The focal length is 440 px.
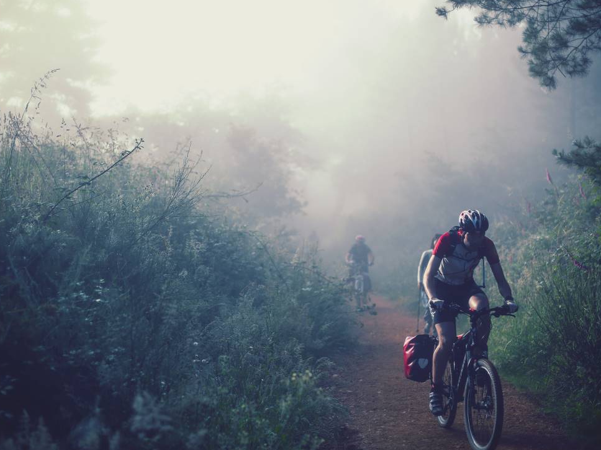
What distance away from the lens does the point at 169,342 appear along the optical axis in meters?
4.01

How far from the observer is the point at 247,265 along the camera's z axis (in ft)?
28.4

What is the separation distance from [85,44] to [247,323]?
15272 mm

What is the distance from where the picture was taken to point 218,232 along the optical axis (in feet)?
29.8

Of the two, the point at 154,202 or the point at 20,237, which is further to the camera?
the point at 154,202

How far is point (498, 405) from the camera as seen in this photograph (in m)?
3.80

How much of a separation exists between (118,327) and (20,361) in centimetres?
76

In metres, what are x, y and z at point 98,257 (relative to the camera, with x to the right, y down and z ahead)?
(-2.20, 0.35, 4.76)

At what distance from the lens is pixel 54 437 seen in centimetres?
311

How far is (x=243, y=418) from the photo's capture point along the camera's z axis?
12.1 feet

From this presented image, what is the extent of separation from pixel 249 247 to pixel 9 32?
8.63 metres

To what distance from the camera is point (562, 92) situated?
106ft

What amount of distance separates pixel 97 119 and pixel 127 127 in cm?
681

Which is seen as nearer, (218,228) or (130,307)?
(130,307)

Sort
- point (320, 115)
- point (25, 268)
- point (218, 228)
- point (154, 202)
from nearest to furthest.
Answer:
point (25, 268), point (154, 202), point (218, 228), point (320, 115)

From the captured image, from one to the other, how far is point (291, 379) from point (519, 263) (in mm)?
8460

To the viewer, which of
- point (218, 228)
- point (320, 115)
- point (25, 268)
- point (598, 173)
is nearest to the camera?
point (25, 268)

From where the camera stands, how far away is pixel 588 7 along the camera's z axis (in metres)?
5.81

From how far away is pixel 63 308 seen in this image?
358 cm

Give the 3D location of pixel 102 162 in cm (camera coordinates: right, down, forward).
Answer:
(-302, -96, 669)

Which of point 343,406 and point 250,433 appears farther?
point 343,406

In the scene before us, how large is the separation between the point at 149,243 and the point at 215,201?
631 centimetres

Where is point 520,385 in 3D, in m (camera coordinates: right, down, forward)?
(2.80, 2.05, 5.68)
